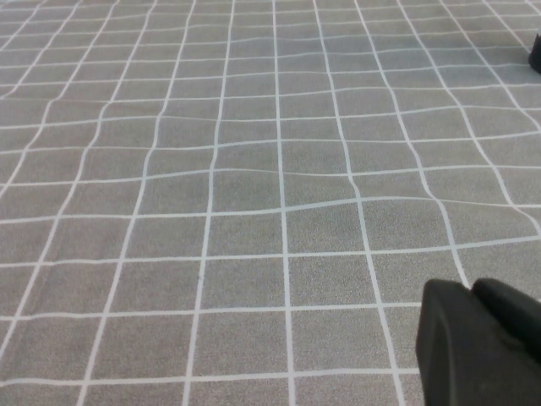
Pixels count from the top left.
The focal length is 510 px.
The spot at column 186, row 150 has a depth from the camera of 0.388 m.
From the lens, the spot at column 301, row 32 is about 0.540 m away.
Checking the spot at column 385, row 182 against the spot at column 119, row 115, the one with less depth is the spot at column 385, row 182.
From the lens, the spot at column 346, row 338 is about 0.256 m away.
From the viewpoint of this photo, the spot at column 351, row 108 is 0.421 m away.
The camera is separated from the spot at column 427, row 232 by 0.308 m.
